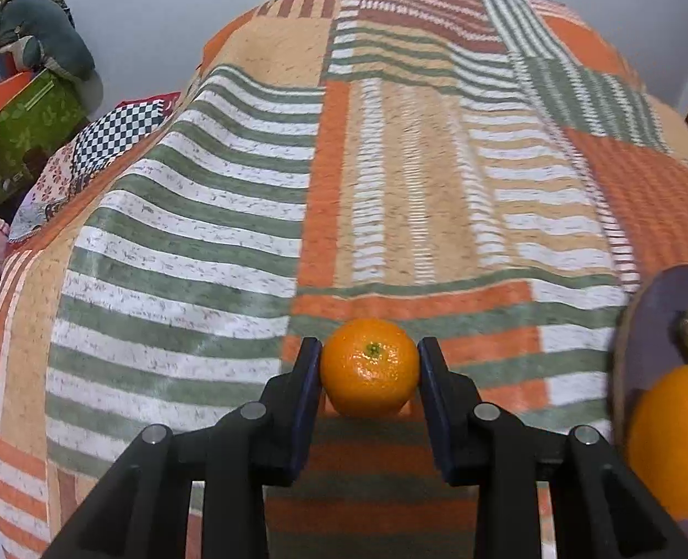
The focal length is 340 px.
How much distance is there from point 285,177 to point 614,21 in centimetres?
168.0

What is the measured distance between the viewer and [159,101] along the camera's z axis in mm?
518

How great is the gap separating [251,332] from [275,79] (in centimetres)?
21.4

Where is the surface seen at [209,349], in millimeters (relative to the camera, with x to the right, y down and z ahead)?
(-63, 33, 148)

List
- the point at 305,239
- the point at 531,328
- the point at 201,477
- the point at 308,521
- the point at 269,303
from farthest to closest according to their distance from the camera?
the point at 305,239 → the point at 269,303 → the point at 531,328 → the point at 308,521 → the point at 201,477

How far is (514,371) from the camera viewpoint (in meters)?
0.13

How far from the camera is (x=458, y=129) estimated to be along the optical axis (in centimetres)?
22.2

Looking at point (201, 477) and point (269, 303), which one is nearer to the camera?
point (201, 477)

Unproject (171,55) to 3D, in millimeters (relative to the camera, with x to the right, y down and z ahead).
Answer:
(-663, -807, 927)

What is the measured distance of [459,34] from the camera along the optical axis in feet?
0.97

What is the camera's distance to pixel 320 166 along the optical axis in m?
0.21

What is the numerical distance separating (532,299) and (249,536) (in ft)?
0.48

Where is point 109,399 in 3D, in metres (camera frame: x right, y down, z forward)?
(-0.112, 0.058, 0.125)

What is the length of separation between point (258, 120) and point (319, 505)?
23.6cm

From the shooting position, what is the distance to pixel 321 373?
0.11m

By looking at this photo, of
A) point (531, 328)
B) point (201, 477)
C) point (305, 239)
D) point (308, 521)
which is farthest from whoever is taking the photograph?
point (305, 239)

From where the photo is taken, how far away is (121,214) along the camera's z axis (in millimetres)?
147

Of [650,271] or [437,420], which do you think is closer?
[437,420]

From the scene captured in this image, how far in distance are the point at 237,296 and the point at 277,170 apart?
9.0cm

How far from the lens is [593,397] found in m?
0.11

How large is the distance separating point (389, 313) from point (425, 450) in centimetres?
6.6

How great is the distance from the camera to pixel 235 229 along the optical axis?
0.592ft

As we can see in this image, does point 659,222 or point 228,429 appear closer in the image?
point 228,429
